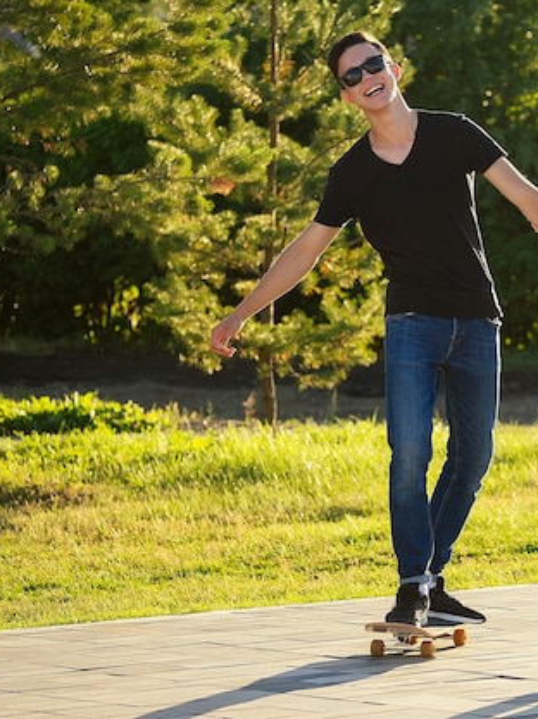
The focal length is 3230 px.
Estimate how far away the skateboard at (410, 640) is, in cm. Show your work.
Endpoints: (371, 640), (467, 641)
Real size ≈ 32.3 cm
Size in the image = √((467 - 371)² + (641 - 640)²) = 96 px
Distance from the camera = focal length × real size / size in the image = 3230 × 32.3 / 96 = 1086.8 cm
